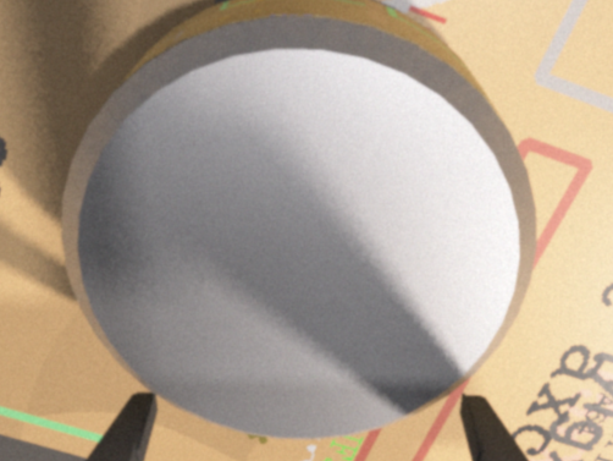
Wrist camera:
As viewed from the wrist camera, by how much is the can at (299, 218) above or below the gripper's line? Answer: Target offset 0.052 metres up.
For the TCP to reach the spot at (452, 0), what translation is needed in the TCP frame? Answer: 0.027 metres to the right, 0.081 metres up and 0.020 metres forward to get there.
